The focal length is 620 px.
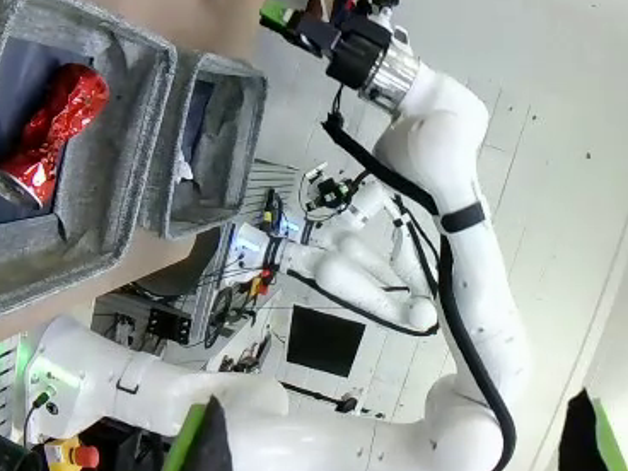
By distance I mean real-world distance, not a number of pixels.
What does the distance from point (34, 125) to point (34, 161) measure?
0.118 feet

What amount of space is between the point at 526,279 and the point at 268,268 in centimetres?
207.0

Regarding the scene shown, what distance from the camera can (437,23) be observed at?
3598mm

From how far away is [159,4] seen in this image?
2.137ft

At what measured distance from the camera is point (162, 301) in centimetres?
164.7

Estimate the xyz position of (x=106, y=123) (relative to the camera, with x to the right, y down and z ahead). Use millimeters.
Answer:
(-204, -109, 580)

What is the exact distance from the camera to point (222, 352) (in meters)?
2.11

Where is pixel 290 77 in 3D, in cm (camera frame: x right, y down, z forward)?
(-14.8, -96.6, 372.5)

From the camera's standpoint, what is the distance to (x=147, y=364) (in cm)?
90.5

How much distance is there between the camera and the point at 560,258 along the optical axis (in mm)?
3670

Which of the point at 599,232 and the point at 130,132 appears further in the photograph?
the point at 599,232

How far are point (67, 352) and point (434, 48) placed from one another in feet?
10.61

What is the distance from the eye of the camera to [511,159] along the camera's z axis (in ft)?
11.96

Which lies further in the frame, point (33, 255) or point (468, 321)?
point (468, 321)

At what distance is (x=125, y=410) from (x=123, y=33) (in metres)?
0.58

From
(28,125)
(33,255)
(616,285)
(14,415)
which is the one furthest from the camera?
(616,285)

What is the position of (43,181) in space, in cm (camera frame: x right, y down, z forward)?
(-21.5, -4.3, 46.1)

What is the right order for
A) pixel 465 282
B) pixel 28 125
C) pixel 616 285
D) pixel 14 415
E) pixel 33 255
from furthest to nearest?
pixel 616 285, pixel 14 415, pixel 465 282, pixel 33 255, pixel 28 125

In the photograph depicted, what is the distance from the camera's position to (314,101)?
3.72 m

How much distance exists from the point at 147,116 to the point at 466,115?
422 millimetres

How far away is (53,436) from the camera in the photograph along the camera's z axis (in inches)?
35.63

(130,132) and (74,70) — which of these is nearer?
(74,70)

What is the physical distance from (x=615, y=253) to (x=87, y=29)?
376.6cm
